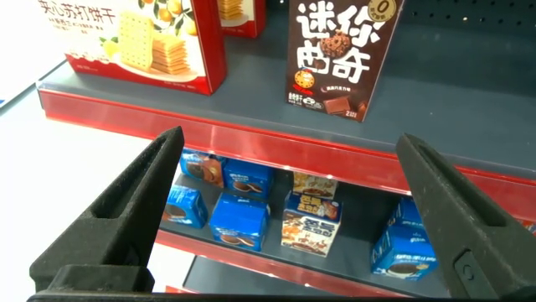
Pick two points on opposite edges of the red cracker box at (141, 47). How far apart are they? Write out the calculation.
Real span ≈ 18.2 cm
Edges: (66, 47), (223, 47)
Apparent span = 223 - 66 = 157 px
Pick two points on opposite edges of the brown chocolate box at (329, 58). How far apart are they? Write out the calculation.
Real span ≈ 8.3 cm
Edges: (288, 57), (382, 60)
Apparent span = sqrt((382 - 288)^2 + (60 - 57)^2) = 94 px
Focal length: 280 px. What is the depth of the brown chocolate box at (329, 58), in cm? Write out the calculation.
Depth = focal length * real span / apparent span = 280 * 8.3 / 94 = 24.7 cm
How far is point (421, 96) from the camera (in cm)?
31.5
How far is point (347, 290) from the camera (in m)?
0.578
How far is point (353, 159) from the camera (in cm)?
27.4
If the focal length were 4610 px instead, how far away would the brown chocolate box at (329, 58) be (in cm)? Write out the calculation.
Depth = focal length * real span / apparent span = 4610 * 8.3 / 94 = 407.1 cm
